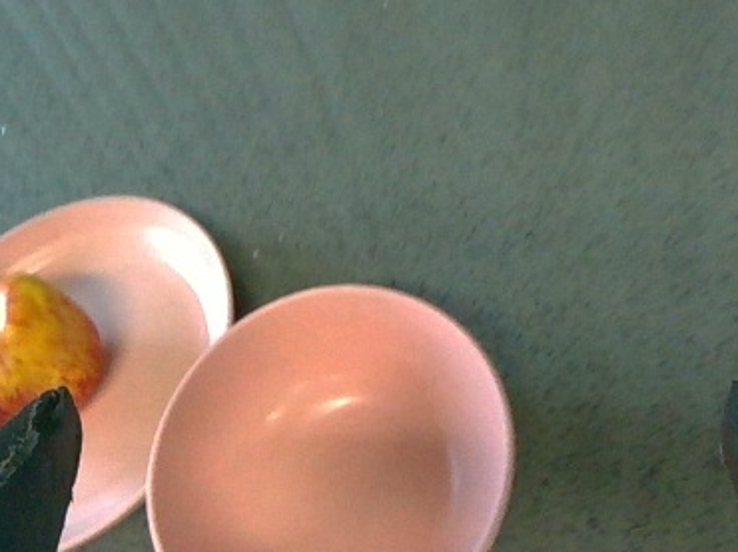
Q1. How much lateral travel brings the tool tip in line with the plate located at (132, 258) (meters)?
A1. left 0.111m

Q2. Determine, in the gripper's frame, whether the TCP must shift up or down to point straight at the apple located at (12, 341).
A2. down

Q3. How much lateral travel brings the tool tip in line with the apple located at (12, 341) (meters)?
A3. left 0.147m

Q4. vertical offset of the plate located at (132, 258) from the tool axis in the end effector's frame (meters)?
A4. down 0.171m

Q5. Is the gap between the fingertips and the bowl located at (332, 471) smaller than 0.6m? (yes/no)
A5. yes

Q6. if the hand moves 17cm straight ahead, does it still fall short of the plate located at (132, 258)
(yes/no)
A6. yes

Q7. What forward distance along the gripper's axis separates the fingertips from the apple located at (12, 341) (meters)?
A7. 0.215m

